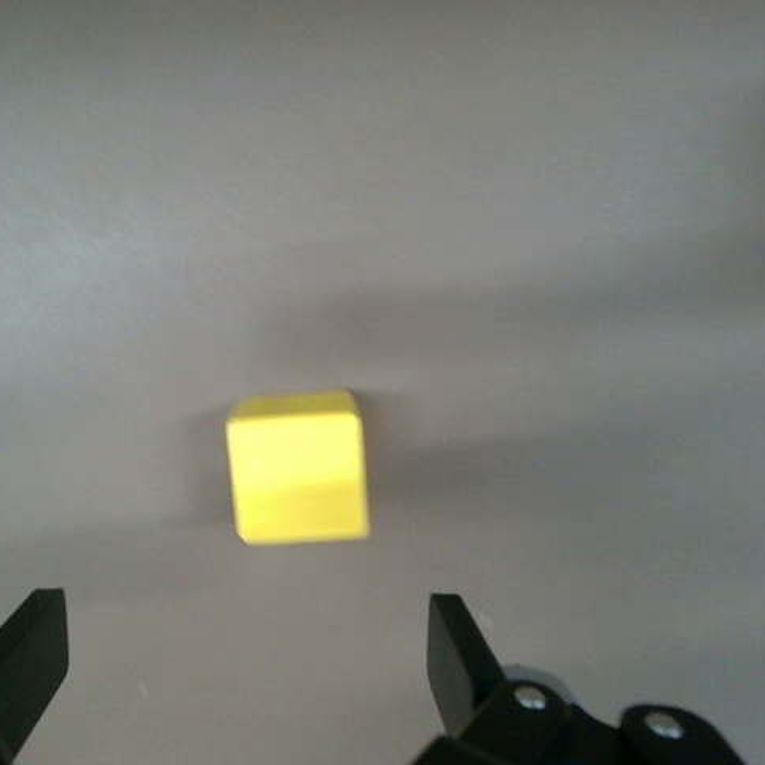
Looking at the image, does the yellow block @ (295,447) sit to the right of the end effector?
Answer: yes
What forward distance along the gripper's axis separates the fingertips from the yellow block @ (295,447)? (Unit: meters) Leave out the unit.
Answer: 0.066
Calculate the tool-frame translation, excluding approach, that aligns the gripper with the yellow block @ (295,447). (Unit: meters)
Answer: 0.012 right, 0.030 up
